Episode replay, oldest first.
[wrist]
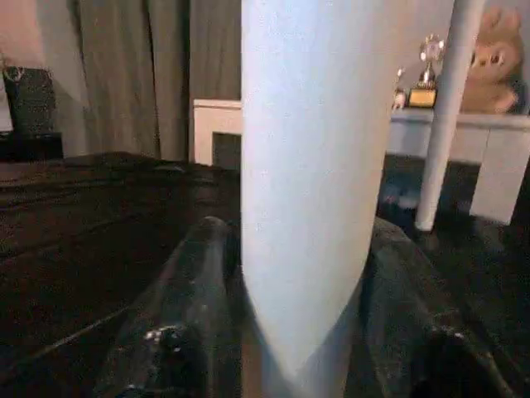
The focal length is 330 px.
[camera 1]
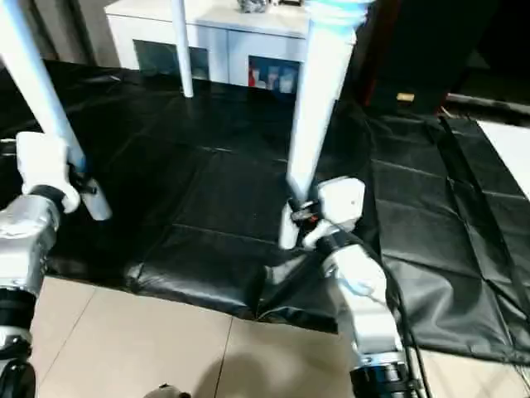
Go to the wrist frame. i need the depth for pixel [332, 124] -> ~2.8 inches
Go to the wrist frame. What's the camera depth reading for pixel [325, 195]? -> ~3.0 inches
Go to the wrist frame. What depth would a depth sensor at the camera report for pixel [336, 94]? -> ~2.7 inches
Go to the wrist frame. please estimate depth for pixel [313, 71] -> ~2.7 inches
